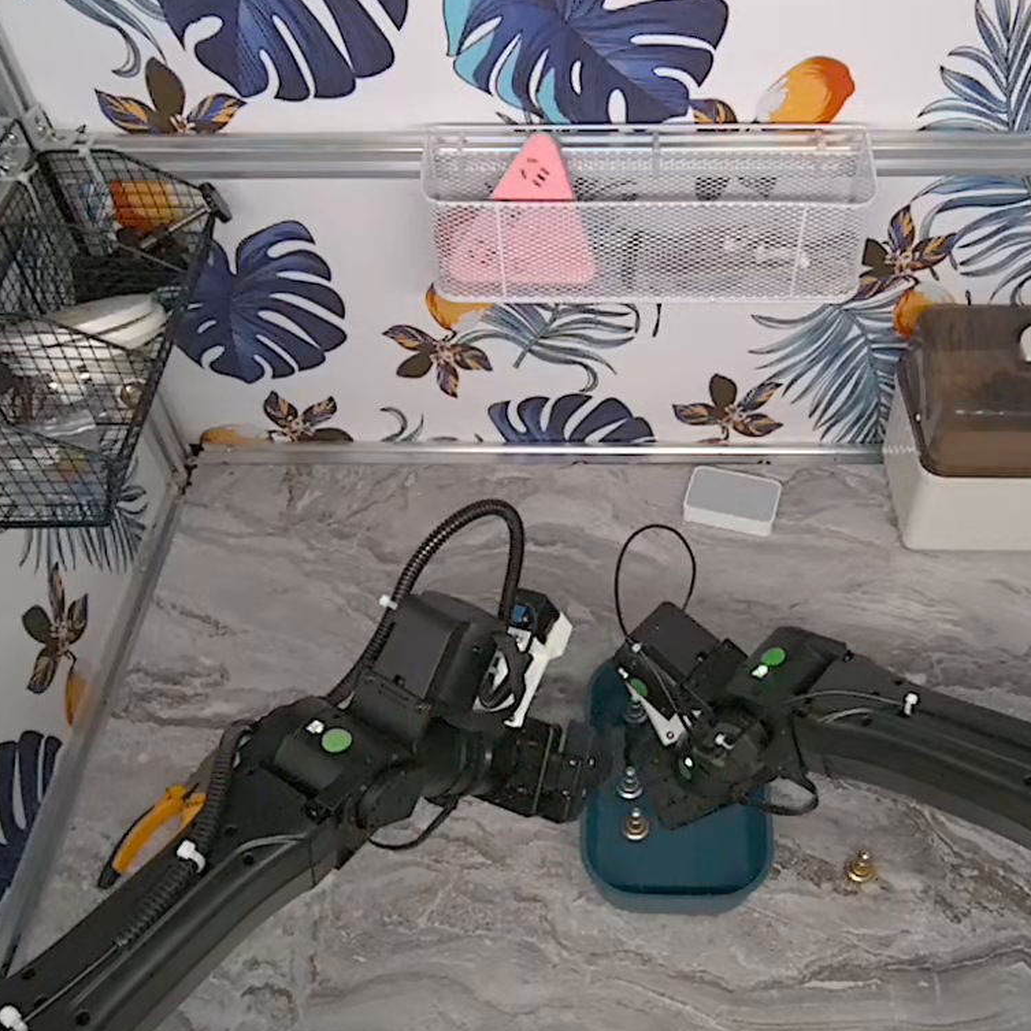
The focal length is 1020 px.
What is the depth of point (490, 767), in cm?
66.8
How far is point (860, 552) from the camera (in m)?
1.14
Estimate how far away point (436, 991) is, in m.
0.85
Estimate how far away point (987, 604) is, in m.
1.11
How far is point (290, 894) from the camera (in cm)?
52.5
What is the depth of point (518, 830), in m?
0.94
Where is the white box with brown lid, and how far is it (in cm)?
(991, 449), 104.3 cm
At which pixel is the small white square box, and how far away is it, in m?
(737, 500), 1.174 m
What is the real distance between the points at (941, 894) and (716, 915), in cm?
20.2
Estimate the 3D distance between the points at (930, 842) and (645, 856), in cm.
26.2
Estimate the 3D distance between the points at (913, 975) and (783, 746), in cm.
37.4
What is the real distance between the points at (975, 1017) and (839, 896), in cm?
14.1
